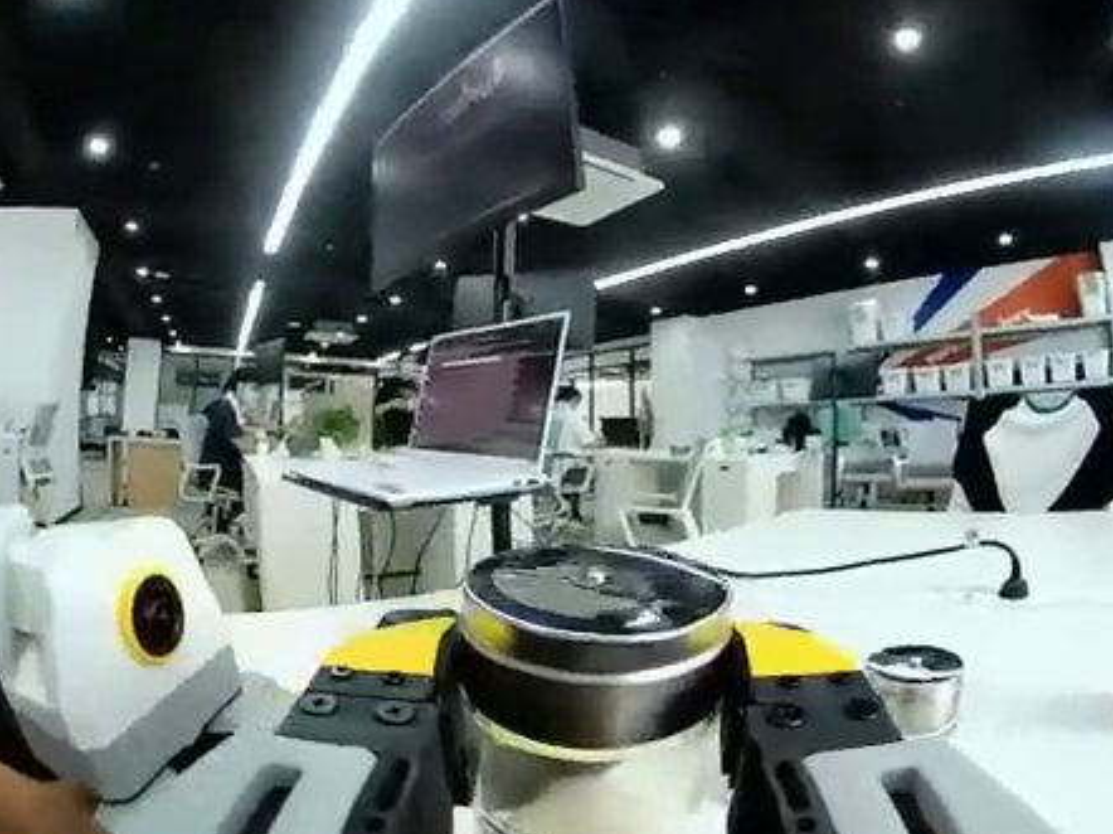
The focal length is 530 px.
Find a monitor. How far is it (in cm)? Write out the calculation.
Position in the image: (487, 376)
Edges: (477, 452), (498, 325)
Size in the image = sqrt((498 - 477)^2 + (452 - 325)^2) = 129 px
Real size: about 21.1 cm
Distance from the camera = focal length * real size / size in the image = 530 * 21.1 / 129 = 86.7 cm
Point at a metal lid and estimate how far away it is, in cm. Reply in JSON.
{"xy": [907, 663], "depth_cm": 16.0}
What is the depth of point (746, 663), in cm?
8.5
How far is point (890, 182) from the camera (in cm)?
354.8
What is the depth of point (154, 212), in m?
3.424
